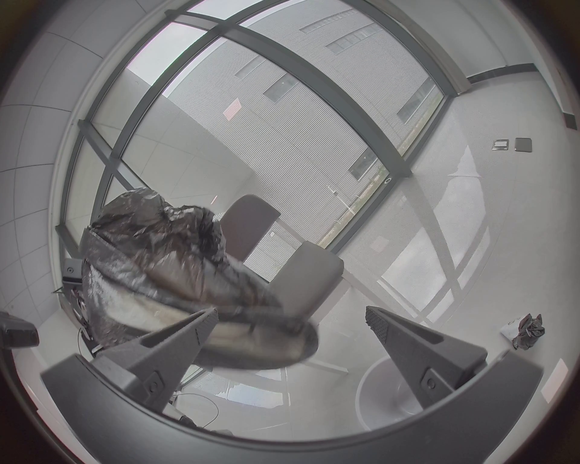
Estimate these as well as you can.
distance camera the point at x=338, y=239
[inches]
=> 48.4 in
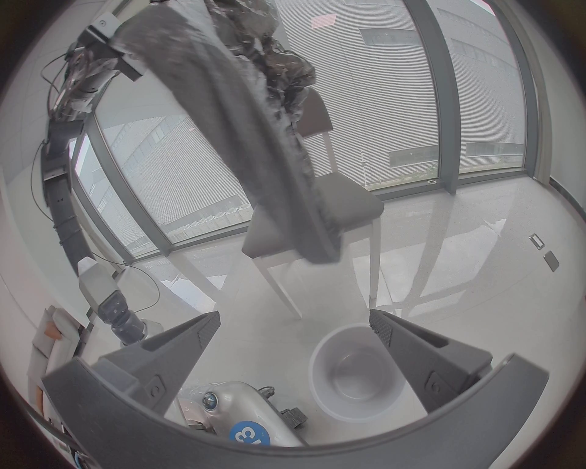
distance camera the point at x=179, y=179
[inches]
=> 45.0 in
